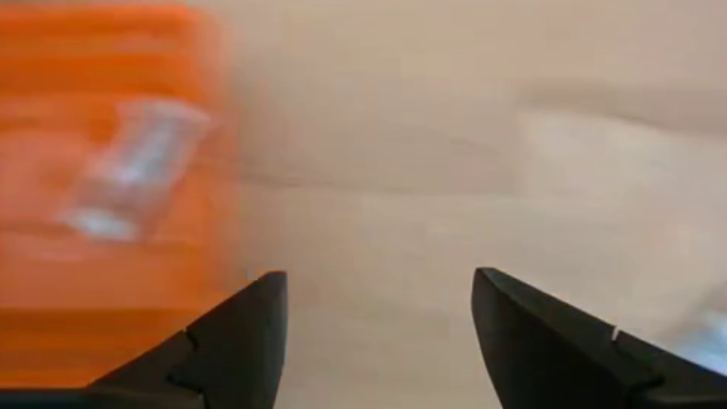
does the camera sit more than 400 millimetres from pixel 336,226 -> No
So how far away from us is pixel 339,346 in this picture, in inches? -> Somewhere near 7.7 inches.
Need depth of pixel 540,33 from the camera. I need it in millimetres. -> 199 millimetres, roughly.
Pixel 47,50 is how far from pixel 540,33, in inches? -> ~7.2 inches
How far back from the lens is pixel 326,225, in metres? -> It's about 0.195 metres away.
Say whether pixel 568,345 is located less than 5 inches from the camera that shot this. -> Yes
